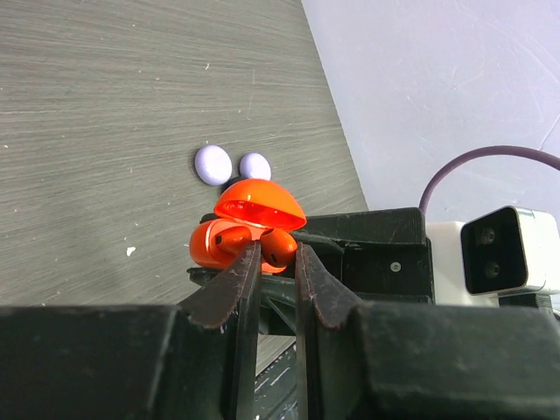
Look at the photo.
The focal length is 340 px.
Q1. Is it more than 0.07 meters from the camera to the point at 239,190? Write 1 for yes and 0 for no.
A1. 1

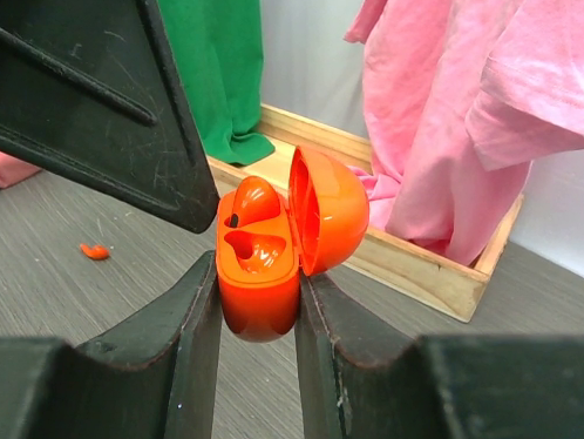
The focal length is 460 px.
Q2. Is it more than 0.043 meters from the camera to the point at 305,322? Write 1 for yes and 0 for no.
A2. 1

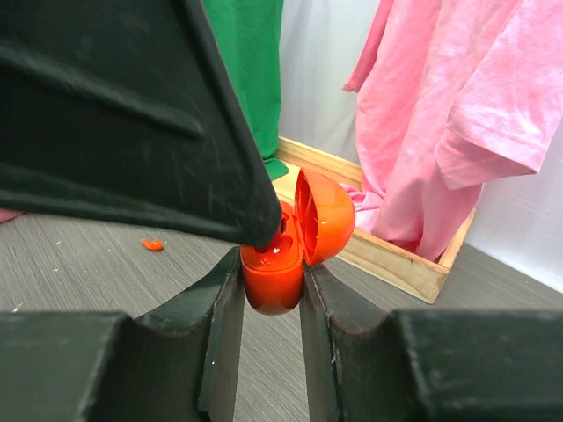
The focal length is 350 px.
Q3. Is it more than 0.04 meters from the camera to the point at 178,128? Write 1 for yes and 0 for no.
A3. 1

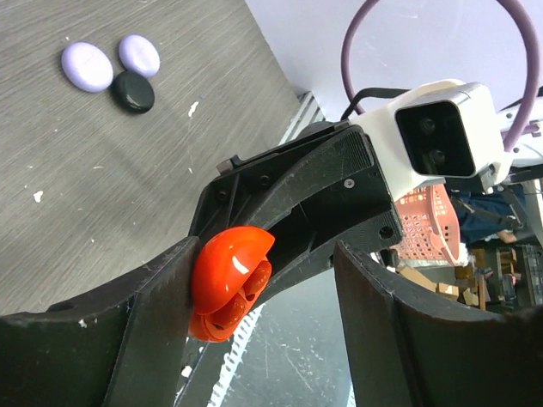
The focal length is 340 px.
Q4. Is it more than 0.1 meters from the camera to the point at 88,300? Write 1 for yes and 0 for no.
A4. 0

